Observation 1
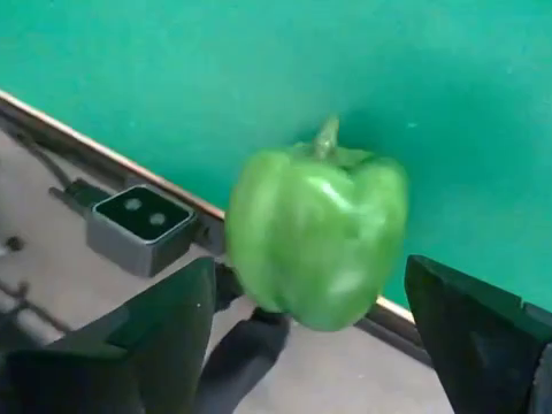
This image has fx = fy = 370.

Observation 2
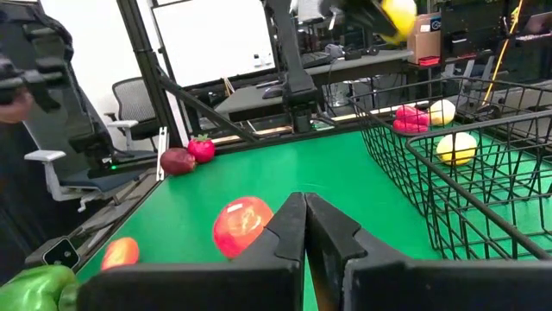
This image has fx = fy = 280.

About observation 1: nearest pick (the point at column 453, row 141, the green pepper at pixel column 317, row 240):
green pepper at pixel column 317, row 240
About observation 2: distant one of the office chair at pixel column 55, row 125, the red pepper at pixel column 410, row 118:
office chair
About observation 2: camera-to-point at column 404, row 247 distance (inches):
13
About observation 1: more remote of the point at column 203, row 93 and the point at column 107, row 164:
point at column 107, row 164
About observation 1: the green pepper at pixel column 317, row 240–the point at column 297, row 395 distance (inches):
7
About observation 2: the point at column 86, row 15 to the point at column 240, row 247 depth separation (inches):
80
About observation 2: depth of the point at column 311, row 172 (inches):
22
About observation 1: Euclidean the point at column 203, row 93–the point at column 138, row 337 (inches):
7
